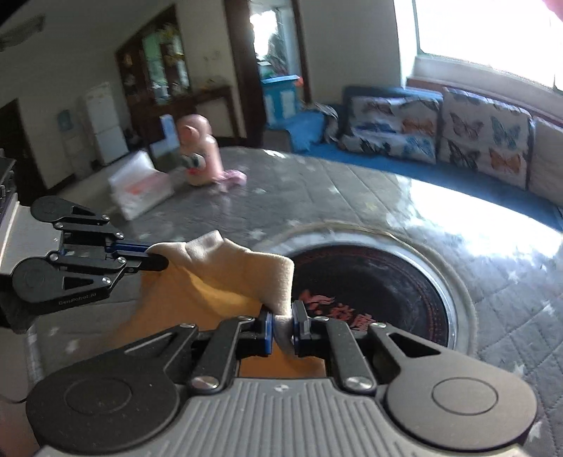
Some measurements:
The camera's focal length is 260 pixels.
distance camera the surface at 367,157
The surface at 367,157 sits 1.392 m from the camera.
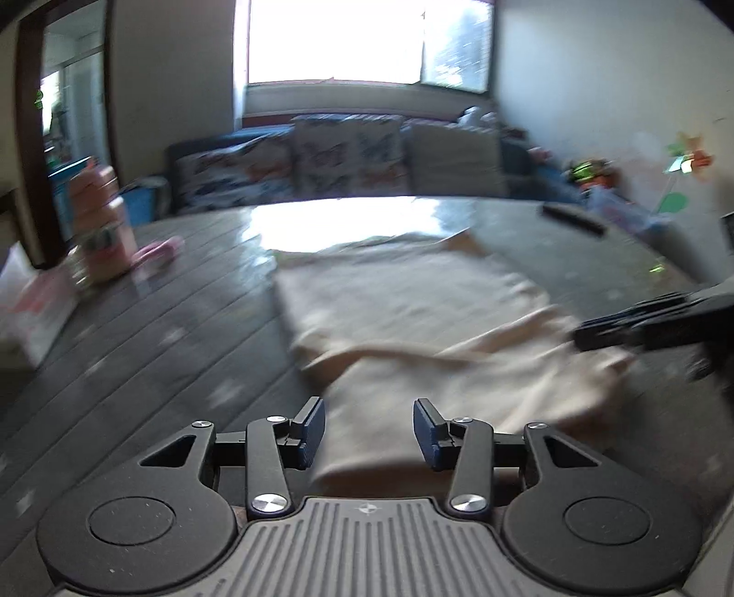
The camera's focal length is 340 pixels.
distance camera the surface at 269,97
The surface at 269,97 sits 2.006 m from the camera.
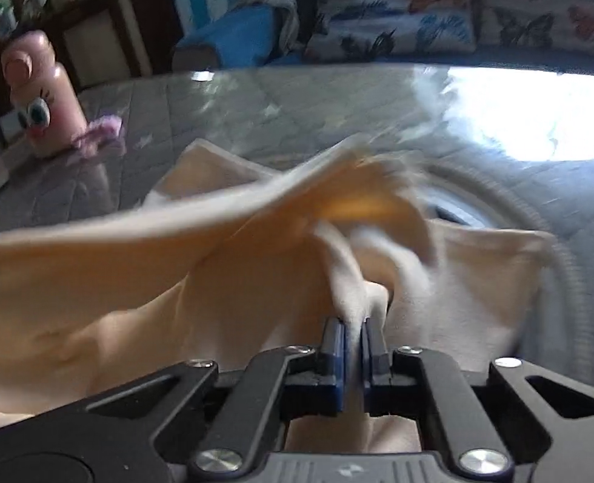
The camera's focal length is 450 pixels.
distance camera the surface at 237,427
The surface at 237,427 sits 0.067 m from the camera.
